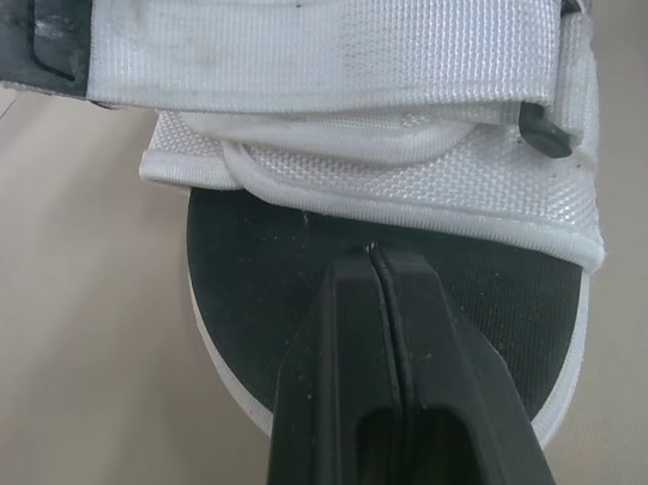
Query: Need depth of the white strap at (308,30) from the camera. Measure in inches.
Result: Roughly 3.7 inches.
Query: Next, the distance between the white strap at (308,30) and point (491,77). Measure in inches.
Result: Roughly 1.5 inches.
Query: How far does point (113,442) sit from point (143,22) in inches?
Result: Roughly 3.6 inches.
Query: Quick check: how far is point (104,70) from point (476,158) in inches?
Result: Roughly 2.9 inches.
